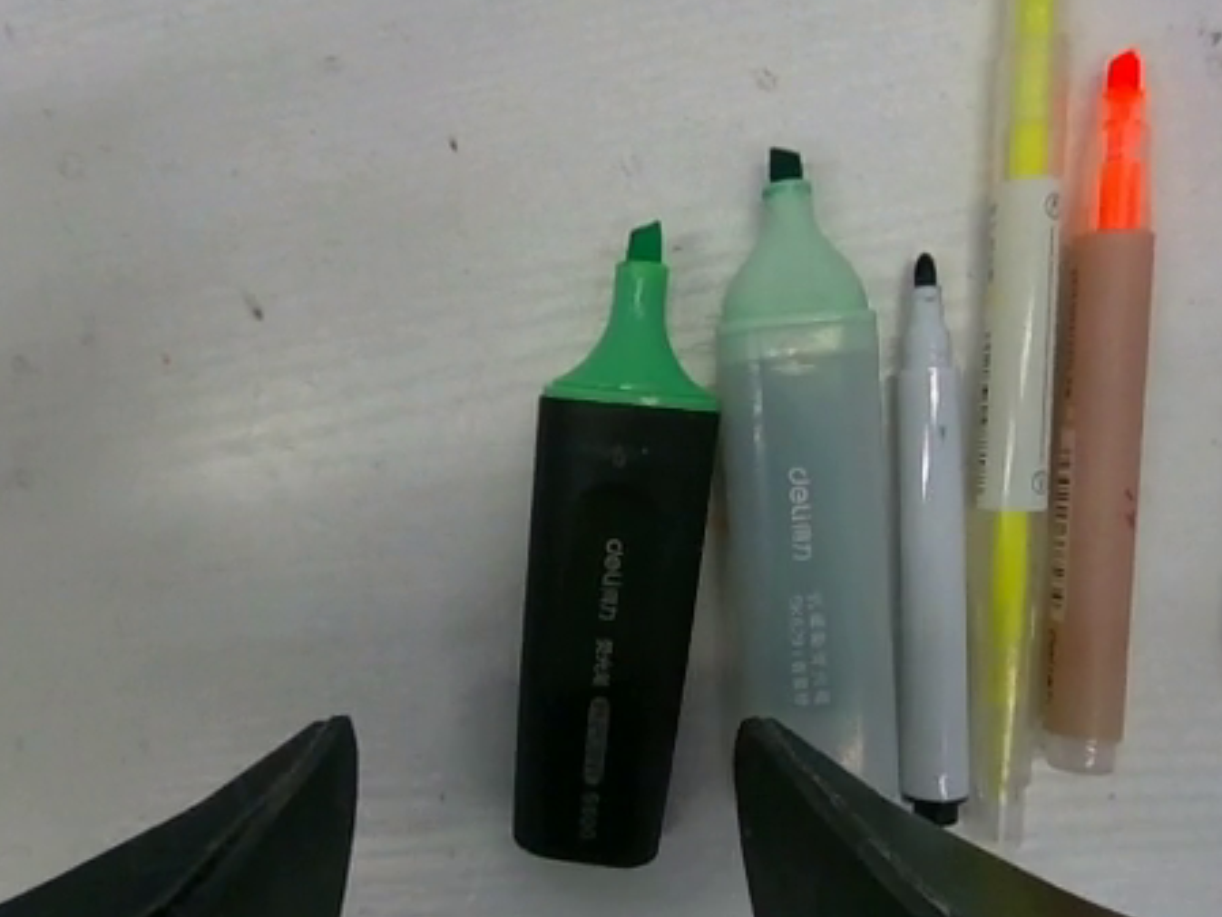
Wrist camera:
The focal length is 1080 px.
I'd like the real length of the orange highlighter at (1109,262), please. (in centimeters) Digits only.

10.6

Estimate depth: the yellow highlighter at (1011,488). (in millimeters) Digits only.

160

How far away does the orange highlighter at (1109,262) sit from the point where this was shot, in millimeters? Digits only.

155

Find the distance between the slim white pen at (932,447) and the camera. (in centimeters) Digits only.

15.8

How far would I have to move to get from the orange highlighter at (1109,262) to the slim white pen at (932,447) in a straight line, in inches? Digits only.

1.4

